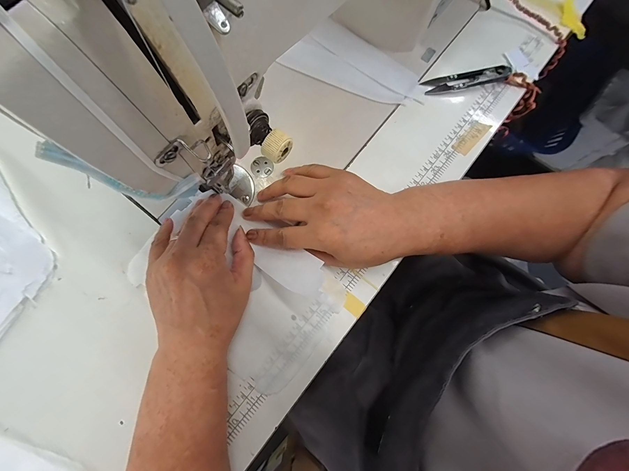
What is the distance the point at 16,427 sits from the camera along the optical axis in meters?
0.244

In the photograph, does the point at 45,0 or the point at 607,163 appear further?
the point at 607,163

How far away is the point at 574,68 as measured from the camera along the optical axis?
81.4 centimetres

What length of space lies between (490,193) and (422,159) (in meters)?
0.084

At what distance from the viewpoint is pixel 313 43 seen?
1.102ft

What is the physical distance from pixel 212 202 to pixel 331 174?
0.121 m

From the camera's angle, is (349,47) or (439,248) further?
(349,47)

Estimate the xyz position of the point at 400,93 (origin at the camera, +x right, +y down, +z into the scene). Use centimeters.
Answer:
(10.1, -16.7, 32.4)

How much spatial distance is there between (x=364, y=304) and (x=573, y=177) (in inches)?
9.01

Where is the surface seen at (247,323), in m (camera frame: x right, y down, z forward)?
(-0.066, 0.085, 0.268)

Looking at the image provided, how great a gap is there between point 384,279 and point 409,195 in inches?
3.48

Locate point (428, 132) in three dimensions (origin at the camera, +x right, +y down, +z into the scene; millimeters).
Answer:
(132, -119, 319)

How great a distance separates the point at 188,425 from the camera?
20.1cm

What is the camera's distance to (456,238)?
249 mm

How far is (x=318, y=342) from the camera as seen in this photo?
0.267 m

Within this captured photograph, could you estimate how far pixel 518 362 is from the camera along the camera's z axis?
0.201 metres

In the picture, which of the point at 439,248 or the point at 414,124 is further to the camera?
the point at 414,124

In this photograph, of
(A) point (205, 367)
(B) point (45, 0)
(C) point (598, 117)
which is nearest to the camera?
(B) point (45, 0)

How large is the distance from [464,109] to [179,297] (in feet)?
1.181

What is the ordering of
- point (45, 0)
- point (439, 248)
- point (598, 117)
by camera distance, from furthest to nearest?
1. point (598, 117)
2. point (439, 248)
3. point (45, 0)

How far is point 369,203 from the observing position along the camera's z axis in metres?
0.245

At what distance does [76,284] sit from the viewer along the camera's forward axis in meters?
0.274

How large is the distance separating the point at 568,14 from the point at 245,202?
1.567 feet
